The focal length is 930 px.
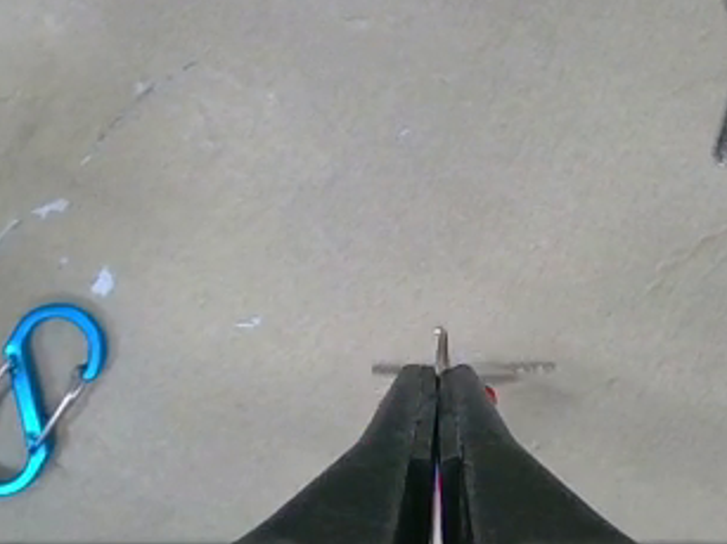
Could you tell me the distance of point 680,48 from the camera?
0.214 meters

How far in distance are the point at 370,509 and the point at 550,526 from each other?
17 millimetres

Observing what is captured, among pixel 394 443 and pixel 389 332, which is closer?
pixel 394 443

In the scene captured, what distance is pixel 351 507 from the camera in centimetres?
8.9

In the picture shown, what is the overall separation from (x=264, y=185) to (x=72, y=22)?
6.0cm

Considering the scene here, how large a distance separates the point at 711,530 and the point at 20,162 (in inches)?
7.55

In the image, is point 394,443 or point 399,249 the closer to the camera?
point 394,443

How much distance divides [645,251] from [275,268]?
89 mm

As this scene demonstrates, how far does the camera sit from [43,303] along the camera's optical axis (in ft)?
0.771

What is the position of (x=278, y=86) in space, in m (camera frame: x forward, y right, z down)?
(0.225, -0.020, -0.044)

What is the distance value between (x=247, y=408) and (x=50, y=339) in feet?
0.168

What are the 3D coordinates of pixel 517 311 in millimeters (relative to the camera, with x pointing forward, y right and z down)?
(223, 37, 9)

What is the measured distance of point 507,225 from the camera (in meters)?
0.222

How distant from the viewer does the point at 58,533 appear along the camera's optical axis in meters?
0.239

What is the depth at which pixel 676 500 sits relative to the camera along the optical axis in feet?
0.727

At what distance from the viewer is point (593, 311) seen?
0.221 metres

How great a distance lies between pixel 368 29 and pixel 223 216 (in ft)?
0.185

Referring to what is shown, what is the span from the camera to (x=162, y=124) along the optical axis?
0.229 meters

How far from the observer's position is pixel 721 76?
0.214m

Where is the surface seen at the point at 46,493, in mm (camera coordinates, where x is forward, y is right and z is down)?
(238, -79, 55)
